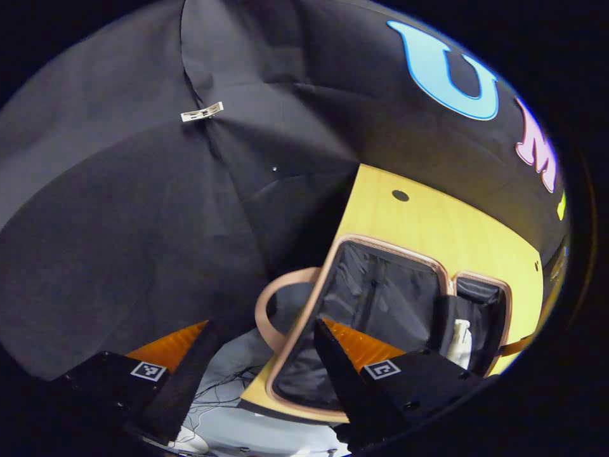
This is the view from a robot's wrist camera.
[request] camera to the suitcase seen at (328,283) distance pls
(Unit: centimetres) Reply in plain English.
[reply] I'd estimate 28.4 centimetres.
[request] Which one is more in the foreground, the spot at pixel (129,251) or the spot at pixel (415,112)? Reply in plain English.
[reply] That would be the spot at pixel (129,251).
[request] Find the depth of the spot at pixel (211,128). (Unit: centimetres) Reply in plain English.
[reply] The spot at pixel (211,128) sits about 37.2 centimetres away.
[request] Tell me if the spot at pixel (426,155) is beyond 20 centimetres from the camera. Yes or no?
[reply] yes
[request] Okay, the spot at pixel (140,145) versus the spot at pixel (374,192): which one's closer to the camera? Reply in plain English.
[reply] The nearer one is the spot at pixel (140,145).
